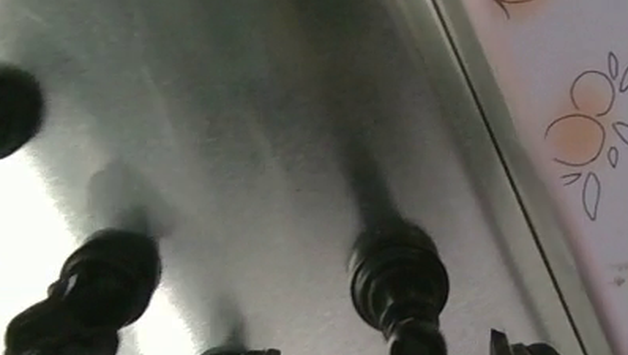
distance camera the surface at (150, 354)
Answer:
14.6 centimetres
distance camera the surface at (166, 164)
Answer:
13.4 centimetres
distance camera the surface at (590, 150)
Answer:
13.5 centimetres
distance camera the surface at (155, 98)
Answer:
13.0 centimetres
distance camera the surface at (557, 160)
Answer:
13.6 centimetres
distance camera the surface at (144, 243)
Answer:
13.9 centimetres
